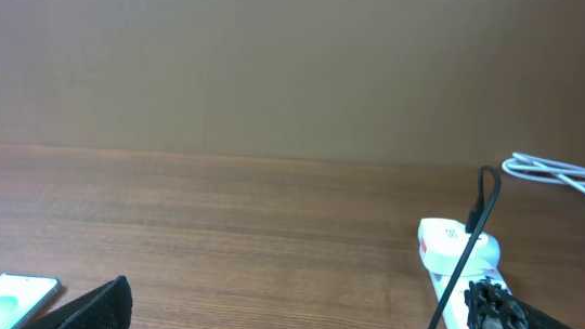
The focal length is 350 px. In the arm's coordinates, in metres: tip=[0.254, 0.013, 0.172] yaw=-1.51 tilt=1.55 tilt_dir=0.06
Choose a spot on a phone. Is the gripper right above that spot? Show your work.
Phone: pixel (14, 295)
Spot straight below the gripper: below the picture
Offset right in the picture ~ -0.262 m
Offset up in the picture ~ 0.168 m
Picture right, in the arm's axes = (cos(yaw), sin(yaw)) = (cos(-1.51), sin(-1.51)) = (0.061, -0.998)
Picture up, in the arm's axes = (-sin(yaw), cos(yaw)) = (0.998, 0.061)
Move = offset right * picture right + offset up * picture up = -0.262 * (0.061, -0.998) + 0.168 * (0.998, 0.061) = (0.152, 0.272) m
Target = tip + move = (0.254, 0.013) + (0.152, 0.272) = (0.406, 0.285) m
Distance to move = sqrt(0.152**2 + 0.272**2) = 0.312 m
Lined up (within 0.02 m)? 0.312 >= 0.02, so no
